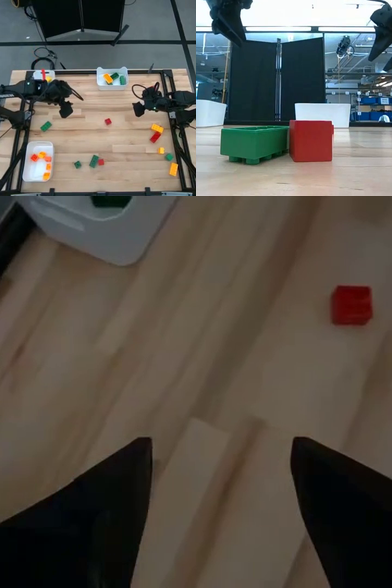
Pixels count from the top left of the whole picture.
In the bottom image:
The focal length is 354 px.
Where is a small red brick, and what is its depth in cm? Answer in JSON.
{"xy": [352, 305], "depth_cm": 33.1}
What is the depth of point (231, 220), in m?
0.38
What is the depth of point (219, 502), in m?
0.32
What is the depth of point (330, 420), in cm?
32.7
